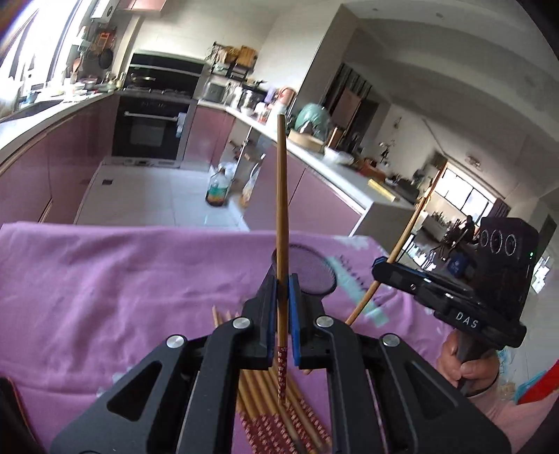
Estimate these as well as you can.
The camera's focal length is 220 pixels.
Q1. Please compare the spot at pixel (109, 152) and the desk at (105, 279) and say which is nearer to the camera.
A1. The desk at (105, 279).

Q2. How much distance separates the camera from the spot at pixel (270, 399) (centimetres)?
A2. 17.8 centimetres.

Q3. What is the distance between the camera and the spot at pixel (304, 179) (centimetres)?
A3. 104.9 centimetres.

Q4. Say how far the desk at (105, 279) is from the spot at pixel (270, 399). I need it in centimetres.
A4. 24.6 centimetres.

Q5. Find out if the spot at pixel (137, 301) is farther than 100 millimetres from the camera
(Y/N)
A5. Y.

